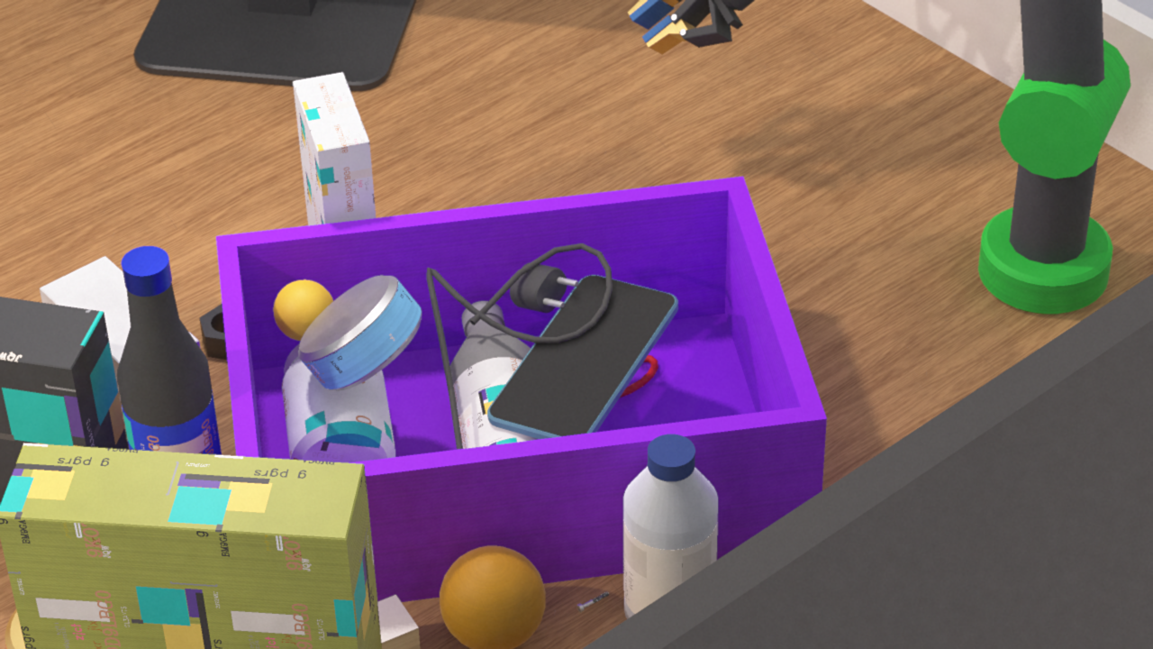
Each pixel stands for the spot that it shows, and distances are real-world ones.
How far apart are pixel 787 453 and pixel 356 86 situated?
0.63m

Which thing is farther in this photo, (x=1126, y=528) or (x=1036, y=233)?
(x=1036, y=233)

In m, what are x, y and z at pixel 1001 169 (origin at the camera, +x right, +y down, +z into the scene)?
(0.339, -0.123, 2.087)

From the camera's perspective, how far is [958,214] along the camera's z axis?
80.49 inches

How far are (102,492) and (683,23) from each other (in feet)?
2.33

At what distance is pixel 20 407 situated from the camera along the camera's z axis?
5.660 ft

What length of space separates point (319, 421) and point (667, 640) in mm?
804

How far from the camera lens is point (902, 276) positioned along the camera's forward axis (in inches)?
78.33

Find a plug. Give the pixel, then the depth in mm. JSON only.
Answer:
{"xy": [540, 288], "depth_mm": 1843}

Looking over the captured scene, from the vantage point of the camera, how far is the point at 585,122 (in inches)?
84.40

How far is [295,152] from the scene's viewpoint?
211.9 centimetres

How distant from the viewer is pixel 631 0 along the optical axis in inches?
89.61

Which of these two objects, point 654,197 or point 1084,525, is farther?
point 654,197

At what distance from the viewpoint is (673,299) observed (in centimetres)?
183.1

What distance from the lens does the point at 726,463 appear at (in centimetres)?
170.9

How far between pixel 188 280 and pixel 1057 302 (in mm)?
656

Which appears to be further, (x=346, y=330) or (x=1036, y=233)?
(x=1036, y=233)

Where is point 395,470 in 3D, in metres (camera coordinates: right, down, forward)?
(-0.115, 0.093, 1.667)
